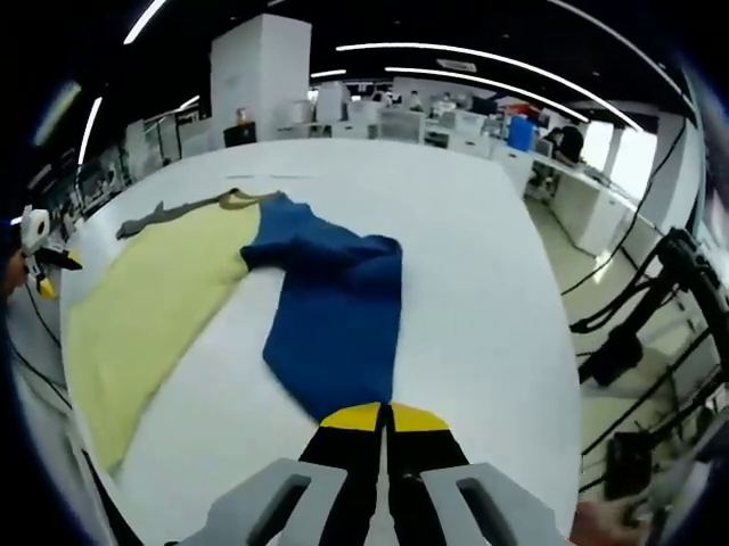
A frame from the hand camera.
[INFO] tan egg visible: N
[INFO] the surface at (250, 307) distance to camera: 7.4 inches
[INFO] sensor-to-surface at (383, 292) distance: 7.6 inches
